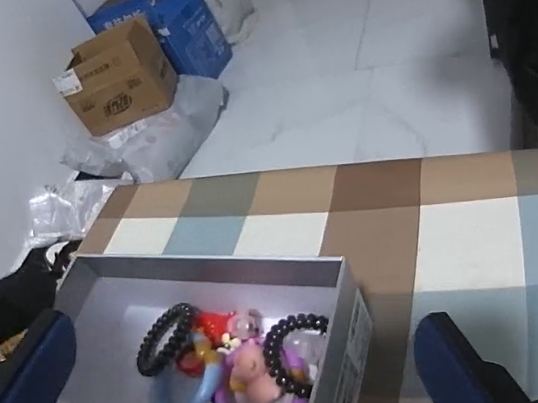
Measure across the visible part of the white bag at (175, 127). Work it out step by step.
Real size ~ 40.5 cm
Endpoints: (97, 174), (224, 99)
Size in pixels = sqrt((224 - 97)**2 + (174 - 99)**2) = 147 px
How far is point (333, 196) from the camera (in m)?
0.31
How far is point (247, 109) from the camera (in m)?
1.23
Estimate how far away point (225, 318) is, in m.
0.26
